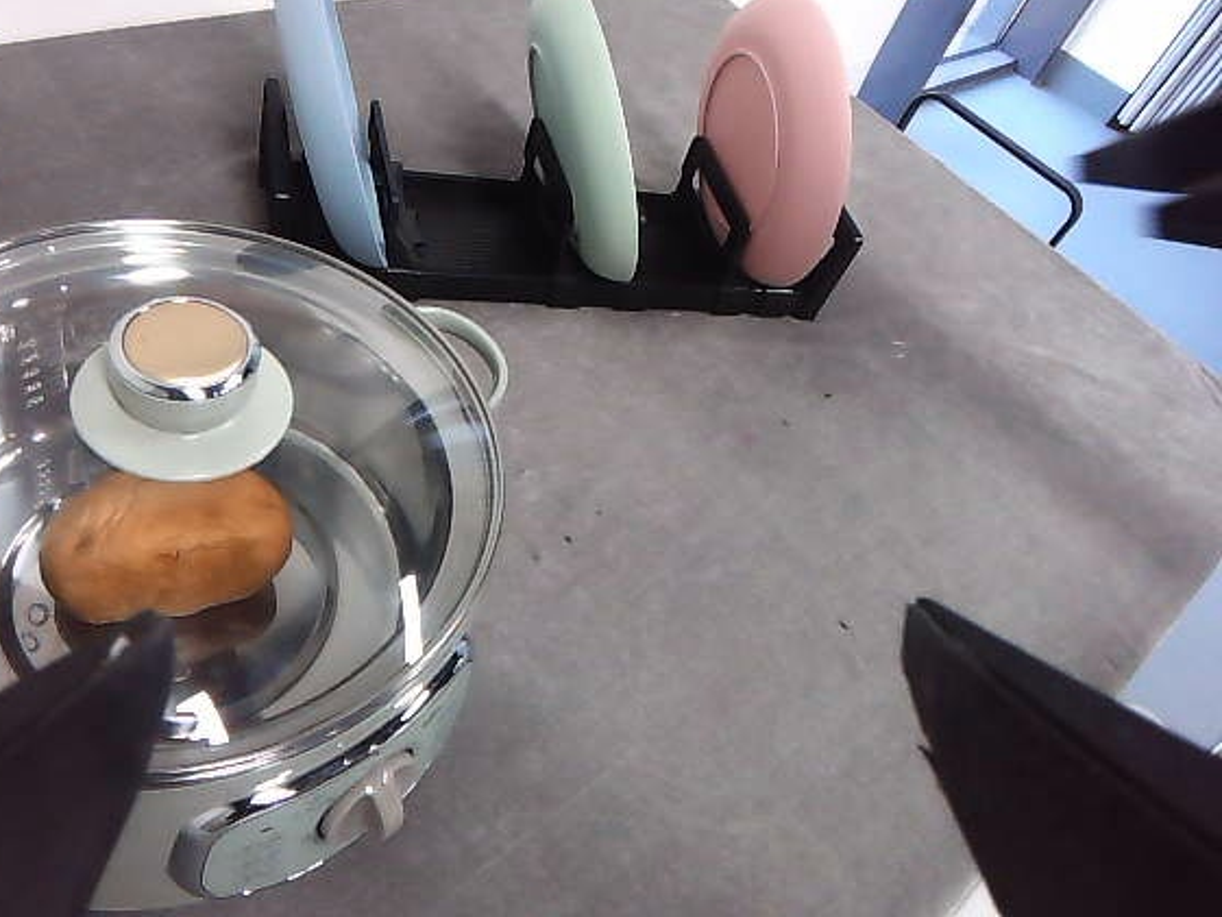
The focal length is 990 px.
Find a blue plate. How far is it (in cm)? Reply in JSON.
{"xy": [303, 7], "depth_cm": 50.8}
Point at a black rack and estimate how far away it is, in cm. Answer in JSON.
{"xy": [465, 236], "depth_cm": 70.4}
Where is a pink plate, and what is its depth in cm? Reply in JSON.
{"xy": [774, 112], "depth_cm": 63.5}
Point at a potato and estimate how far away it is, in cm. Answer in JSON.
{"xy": [136, 545], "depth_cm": 38.1}
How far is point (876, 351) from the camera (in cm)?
76.0
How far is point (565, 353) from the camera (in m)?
0.66
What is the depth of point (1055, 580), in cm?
64.7
